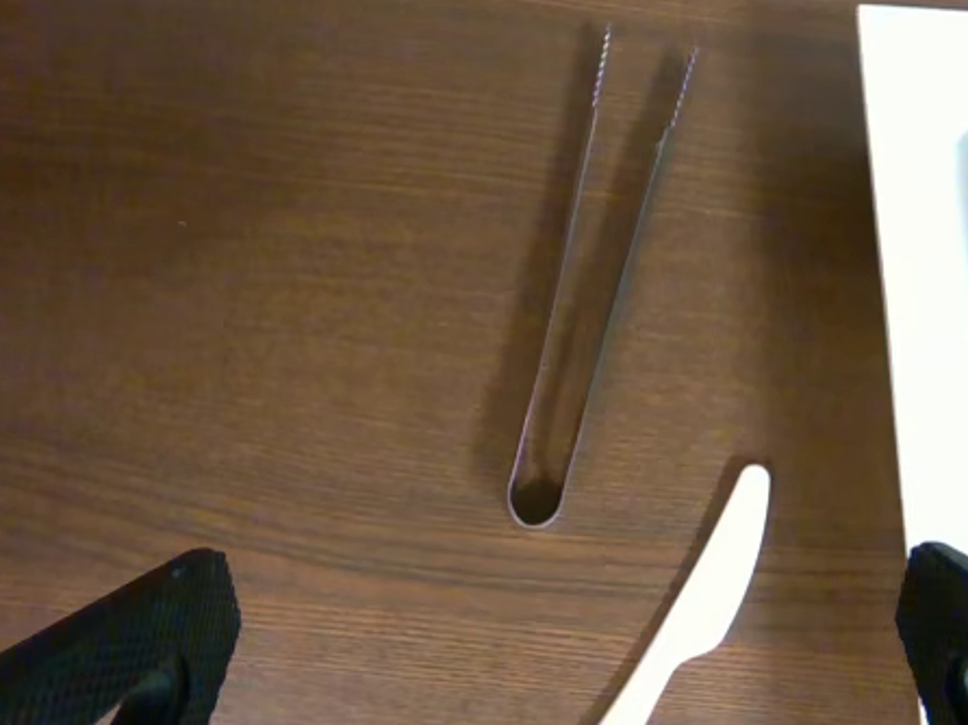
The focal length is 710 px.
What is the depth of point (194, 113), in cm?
32.3
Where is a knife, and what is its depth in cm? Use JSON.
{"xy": [702, 604], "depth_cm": 27.3}
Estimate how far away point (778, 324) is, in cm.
30.6
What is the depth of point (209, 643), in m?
0.089
